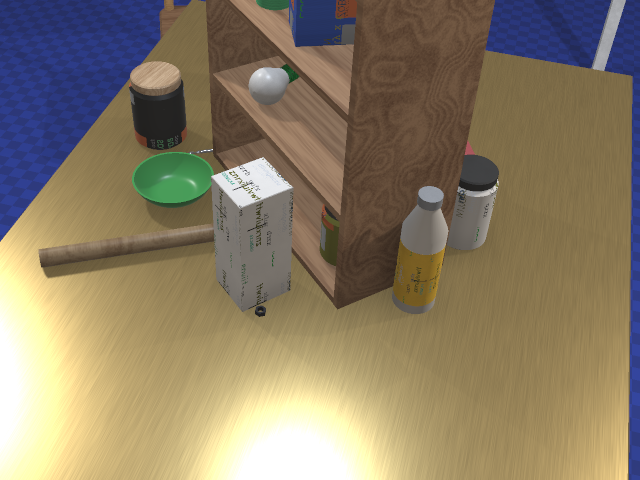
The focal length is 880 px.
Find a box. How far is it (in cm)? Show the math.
Location: (252, 232)
Edge pixels: (214, 236), (291, 232)
Size in pixels = √((291 - 214)² + (236 - 232)²) = 77 px
Real size ≈ 9.9 cm
Depth = focal length × real size / size in pixels = 880 × 9.9 / 77 = 113.1 cm
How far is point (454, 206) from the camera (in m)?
1.13
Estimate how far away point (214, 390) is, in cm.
103.3
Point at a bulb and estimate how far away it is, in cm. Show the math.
Location: (271, 84)
Edge pixels: (257, 70), (283, 93)
Size in pixels = √((283 - 257)² + (93 - 70)²) = 35 px
Real size ≈ 4.6 cm
Depth = focal length × real size / size in pixels = 880 × 4.6 / 35 = 115.7 cm
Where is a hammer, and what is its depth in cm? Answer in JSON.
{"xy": [126, 245], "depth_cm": 117.4}
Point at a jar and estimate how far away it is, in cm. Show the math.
Location: (473, 203)
Edge pixels: (465, 249), (484, 157)
Size in pixels = √((484 - 465)² + (249 - 157)²) = 94 px
Real size ≈ 13.1 cm
Depth = focal length × real size / size in pixels = 880 × 13.1 / 94 = 122.6 cm
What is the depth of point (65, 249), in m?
1.16
